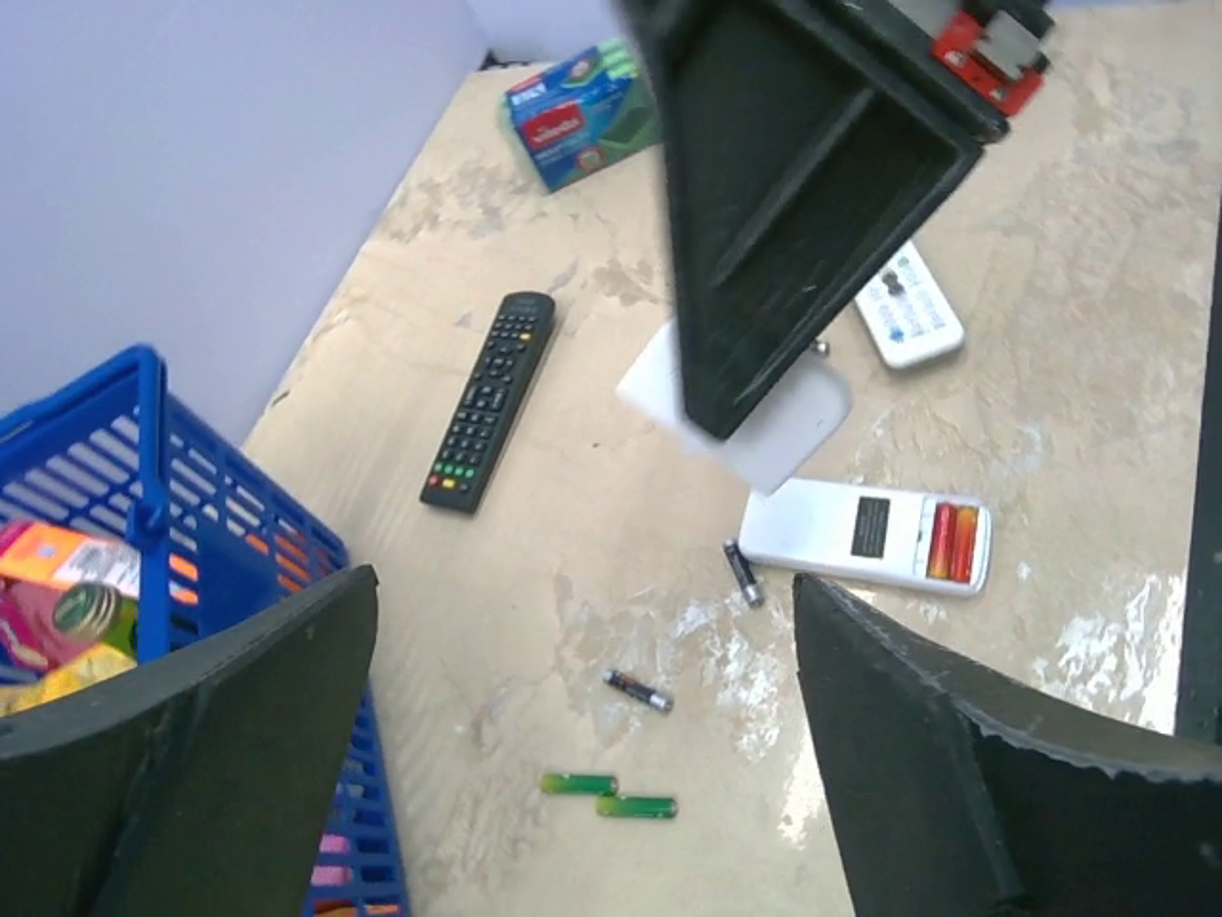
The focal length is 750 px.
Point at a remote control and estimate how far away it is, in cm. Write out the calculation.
Pixel: (913, 325)
Opposite edges: (869, 334), (939, 291)
Size in the image = sqrt((939 - 869)^2 + (334 - 291)^2) = 82 px
Physical size ≈ 5.1 cm
Depth = focal length * physical size / size in the image = 750 * 5.1 / 82 = 46.6 cm
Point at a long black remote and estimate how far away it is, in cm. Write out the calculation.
Pixel: (506, 363)
Opposite edges: (446, 507), (537, 292)
Size in the image = sqrt((537 - 446)^2 + (507 - 292)^2) = 233 px
Physical size ≈ 18.3 cm
Depth = focal length * physical size / size in the image = 750 * 18.3 / 233 = 58.9 cm
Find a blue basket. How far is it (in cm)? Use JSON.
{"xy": [107, 457], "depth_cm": 45.2}
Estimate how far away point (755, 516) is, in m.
0.442
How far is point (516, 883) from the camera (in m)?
0.409
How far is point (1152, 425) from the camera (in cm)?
40.4
